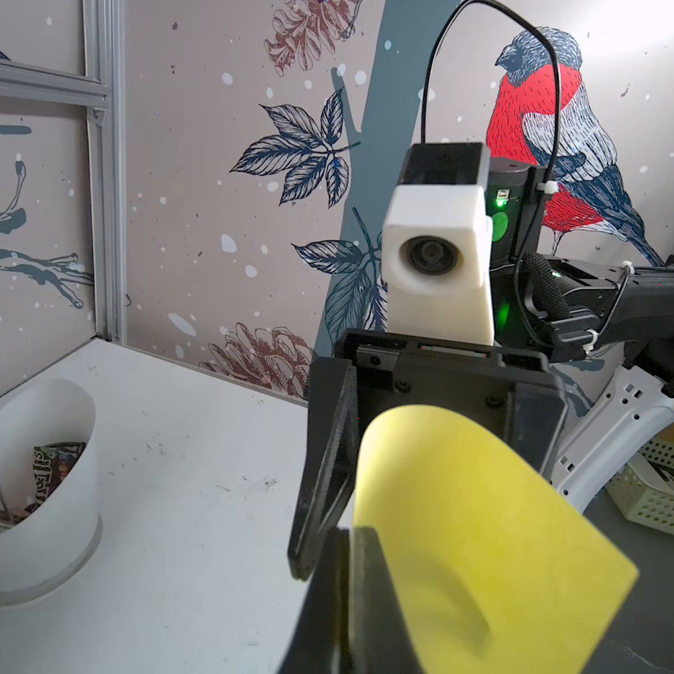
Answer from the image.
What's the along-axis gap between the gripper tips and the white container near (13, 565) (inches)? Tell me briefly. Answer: The axial distance from the jaws to the white container near (13, 565) is 6.0 in.
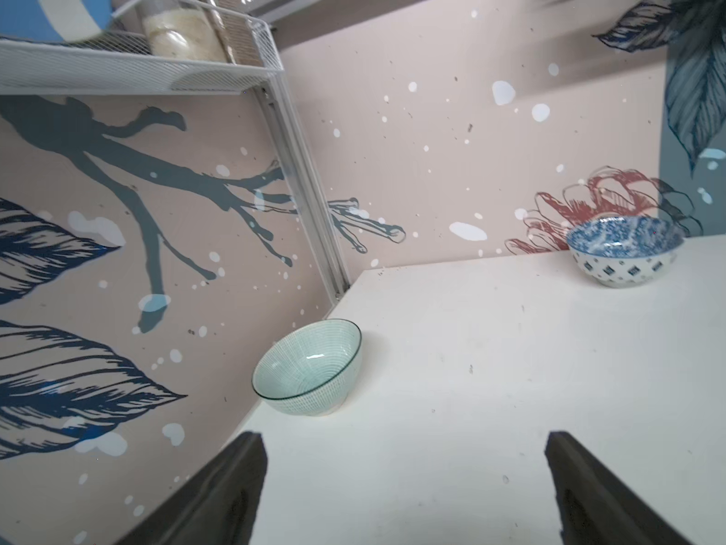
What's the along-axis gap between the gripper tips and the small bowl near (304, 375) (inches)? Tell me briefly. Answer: The axial distance from the jaws to the small bowl near (304, 375) is 7.7 in.
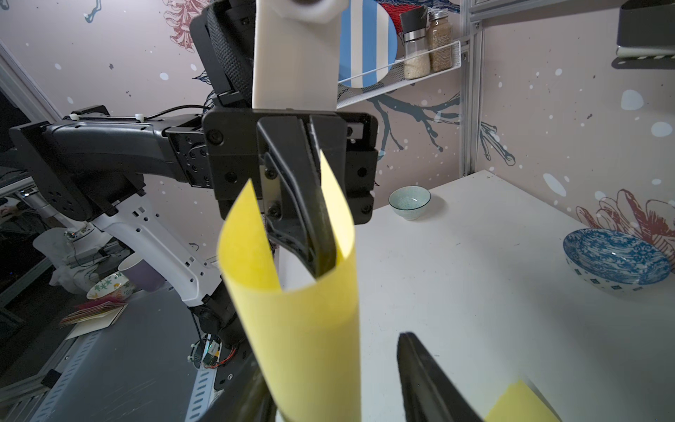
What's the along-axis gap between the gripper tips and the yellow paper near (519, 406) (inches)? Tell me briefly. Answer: The axial distance from the jaws to the yellow paper near (519, 406) is 4.2 in.
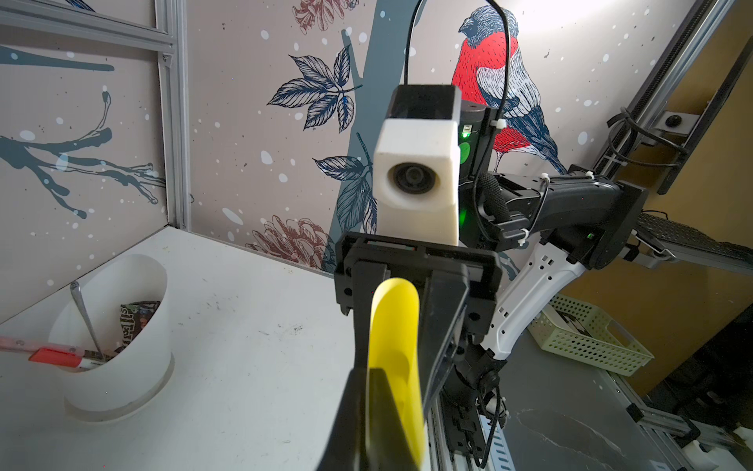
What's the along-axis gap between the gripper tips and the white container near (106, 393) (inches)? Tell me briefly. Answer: The axial distance from the jaws to the white container near (106, 393) is 5.6 in.
